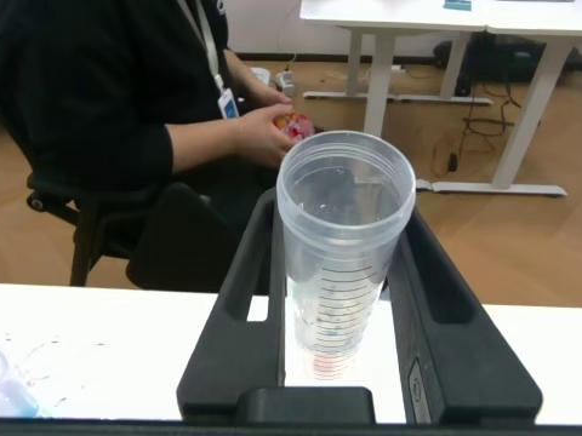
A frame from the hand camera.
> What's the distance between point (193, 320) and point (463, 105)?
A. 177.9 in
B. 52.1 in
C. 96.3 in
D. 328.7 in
C. 96.3 in
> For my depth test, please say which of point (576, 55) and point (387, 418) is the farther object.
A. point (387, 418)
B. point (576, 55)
B. point (576, 55)
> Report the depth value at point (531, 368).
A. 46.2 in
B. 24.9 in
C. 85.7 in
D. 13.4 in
D. 13.4 in
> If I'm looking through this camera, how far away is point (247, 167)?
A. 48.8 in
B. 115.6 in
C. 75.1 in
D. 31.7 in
D. 31.7 in
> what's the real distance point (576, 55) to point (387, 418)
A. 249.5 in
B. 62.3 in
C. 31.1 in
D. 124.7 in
D. 124.7 in
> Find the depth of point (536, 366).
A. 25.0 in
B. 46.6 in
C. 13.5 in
C. 13.5 in
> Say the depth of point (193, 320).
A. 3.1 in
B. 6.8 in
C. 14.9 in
C. 14.9 in
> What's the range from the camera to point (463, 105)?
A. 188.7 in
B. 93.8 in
B. 93.8 in
